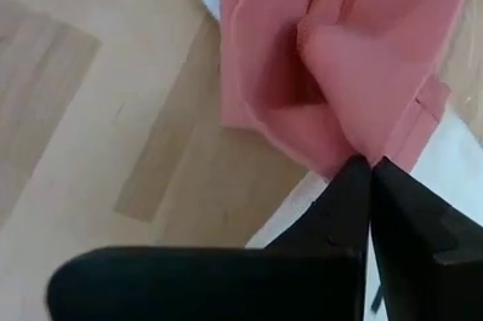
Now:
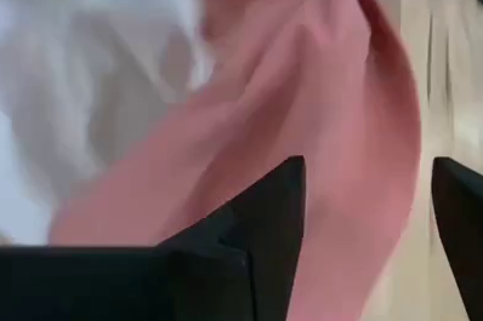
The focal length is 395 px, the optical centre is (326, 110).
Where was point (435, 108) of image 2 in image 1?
out of view
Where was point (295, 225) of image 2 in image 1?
on the gripper
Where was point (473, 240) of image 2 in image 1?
on the gripper
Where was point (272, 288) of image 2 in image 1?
on the gripper
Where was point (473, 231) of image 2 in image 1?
on the gripper
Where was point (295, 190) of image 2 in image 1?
on the gripper
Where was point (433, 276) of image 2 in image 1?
out of view
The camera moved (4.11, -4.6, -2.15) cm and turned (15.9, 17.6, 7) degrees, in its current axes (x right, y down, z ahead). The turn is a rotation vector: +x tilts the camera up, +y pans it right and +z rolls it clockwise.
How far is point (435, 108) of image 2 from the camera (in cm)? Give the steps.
In image 1: out of view, so can't triangulate
Depth by eye: about 41.7 cm
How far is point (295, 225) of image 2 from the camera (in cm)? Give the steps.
In image 1: it moves with the camera, so can't triangulate
Depth by eye: about 9.1 cm
